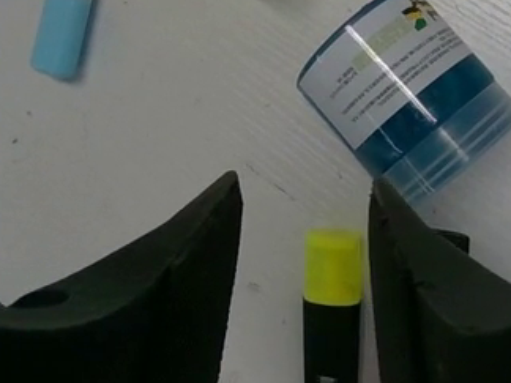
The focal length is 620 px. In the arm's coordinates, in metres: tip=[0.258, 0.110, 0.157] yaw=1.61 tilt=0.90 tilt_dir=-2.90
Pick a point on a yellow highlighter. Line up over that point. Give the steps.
Yellow highlighter: at (331, 314)
Spot straight below the gripper: (369, 159)
Offset right in the image ≈ -0.024 m
Offset up in the image ≈ -0.075 m
Image right, in the arm's axes = (cos(yaw), sin(yaw)) = (cos(1.61), sin(1.61)) = (-0.039, 0.999)
Image up, in the arm's axes = (-sin(yaw), cos(yaw)) = (-0.999, -0.039)
Move = offset right × image right + offset up × image up = -0.024 × (-0.039, 0.999) + (-0.075) × (-0.999, -0.039) = (0.076, -0.021) m
New position = tip + move = (0.258, 0.110) + (0.076, -0.021) = (0.334, 0.089) m
Length of the move = √(0.076² + (-0.021)²) = 0.079 m
Lined up before moving (within 0.02 m)? 0.079 ≥ 0.02, so no
